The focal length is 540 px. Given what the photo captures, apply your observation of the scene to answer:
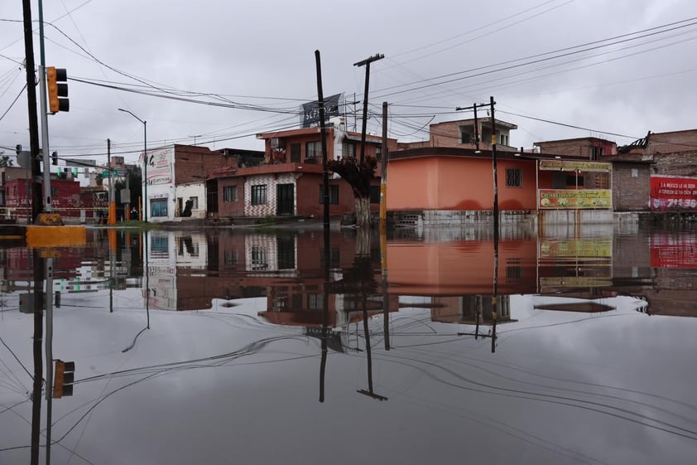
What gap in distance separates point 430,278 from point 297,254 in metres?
5.13

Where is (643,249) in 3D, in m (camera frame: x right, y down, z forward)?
(6.89, 0.39, 12.54)

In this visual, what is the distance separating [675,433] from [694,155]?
48.9 meters

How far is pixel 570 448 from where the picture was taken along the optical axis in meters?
2.05

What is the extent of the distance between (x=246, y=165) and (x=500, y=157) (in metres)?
25.8

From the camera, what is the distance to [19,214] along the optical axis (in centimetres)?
5772

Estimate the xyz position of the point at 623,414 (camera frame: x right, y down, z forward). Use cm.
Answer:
(120, 80, 235)

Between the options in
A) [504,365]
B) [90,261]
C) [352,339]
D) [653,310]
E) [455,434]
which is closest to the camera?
[455,434]

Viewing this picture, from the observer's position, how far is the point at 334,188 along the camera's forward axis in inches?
1679

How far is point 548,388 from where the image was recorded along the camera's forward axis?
269 cm

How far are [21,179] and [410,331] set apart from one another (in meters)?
70.1

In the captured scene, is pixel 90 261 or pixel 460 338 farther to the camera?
pixel 90 261

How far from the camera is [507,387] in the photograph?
2.71 metres

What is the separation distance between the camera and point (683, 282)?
645 cm

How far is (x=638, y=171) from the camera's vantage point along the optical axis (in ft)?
115

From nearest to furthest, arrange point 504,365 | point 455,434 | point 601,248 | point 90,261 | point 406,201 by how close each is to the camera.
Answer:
point 455,434, point 504,365, point 90,261, point 601,248, point 406,201

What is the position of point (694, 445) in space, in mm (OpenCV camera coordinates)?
(1331, 818, 2064)

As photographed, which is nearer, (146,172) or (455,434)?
(455,434)

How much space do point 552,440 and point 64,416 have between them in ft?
6.84

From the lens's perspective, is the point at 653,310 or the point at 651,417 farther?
the point at 653,310

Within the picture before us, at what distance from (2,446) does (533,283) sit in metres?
5.73

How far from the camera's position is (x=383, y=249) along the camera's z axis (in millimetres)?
12984

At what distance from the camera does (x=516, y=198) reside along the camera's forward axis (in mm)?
33469
